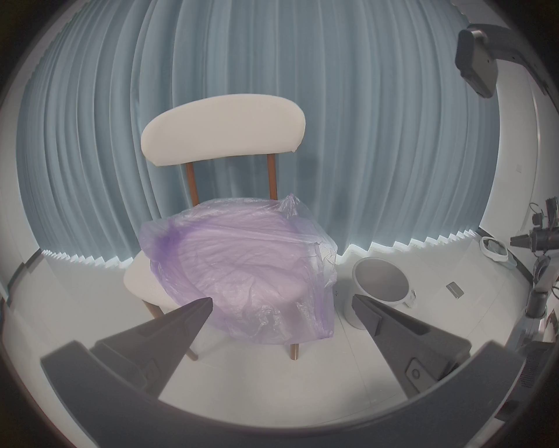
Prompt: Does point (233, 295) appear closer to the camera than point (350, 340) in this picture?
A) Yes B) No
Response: A) Yes

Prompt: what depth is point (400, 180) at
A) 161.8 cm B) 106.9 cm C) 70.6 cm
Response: C) 70.6 cm

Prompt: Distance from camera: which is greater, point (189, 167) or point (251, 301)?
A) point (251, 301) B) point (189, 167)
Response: B) point (189, 167)

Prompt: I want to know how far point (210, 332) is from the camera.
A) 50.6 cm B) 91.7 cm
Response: A) 50.6 cm

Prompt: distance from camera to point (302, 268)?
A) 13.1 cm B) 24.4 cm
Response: B) 24.4 cm

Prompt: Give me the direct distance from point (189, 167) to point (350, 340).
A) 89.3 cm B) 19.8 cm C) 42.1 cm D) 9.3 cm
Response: A) 89.3 cm

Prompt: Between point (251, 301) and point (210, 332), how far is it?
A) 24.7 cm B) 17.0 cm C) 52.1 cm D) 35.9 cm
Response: C) 52.1 cm

